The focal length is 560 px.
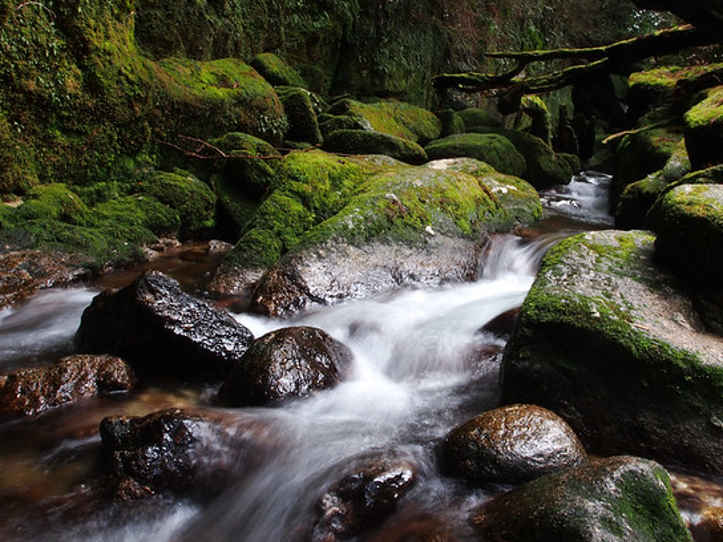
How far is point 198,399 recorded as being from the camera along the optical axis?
3741 mm

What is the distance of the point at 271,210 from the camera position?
19.5 feet

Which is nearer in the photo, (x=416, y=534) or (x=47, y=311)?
(x=416, y=534)

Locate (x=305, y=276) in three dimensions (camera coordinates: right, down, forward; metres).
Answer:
(-0.49, 0.05, 5.06)

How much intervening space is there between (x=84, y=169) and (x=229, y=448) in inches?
185

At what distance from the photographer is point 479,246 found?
625 cm

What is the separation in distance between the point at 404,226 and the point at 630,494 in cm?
396

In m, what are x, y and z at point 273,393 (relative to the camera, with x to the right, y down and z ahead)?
(-0.54, 0.77, 3.57)

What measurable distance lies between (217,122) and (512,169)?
5.53 m

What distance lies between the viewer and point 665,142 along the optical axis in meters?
7.87

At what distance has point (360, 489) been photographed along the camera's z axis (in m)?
2.67

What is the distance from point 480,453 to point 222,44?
906 centimetres

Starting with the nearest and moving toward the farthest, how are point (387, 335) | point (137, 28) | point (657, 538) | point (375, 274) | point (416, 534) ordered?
point (657, 538)
point (416, 534)
point (387, 335)
point (375, 274)
point (137, 28)

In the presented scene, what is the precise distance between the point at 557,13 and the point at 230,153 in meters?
16.7

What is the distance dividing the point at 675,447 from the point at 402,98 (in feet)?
40.1

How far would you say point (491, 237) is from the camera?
21.5 ft

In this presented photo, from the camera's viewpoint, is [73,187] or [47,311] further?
[73,187]

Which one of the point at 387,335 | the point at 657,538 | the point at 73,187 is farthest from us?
the point at 73,187

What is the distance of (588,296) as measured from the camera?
3.17 meters

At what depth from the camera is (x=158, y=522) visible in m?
2.79

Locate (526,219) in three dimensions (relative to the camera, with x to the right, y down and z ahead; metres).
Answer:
(2.29, -0.71, 7.52)

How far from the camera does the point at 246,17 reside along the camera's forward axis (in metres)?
10.3

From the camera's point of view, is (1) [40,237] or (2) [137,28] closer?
(1) [40,237]
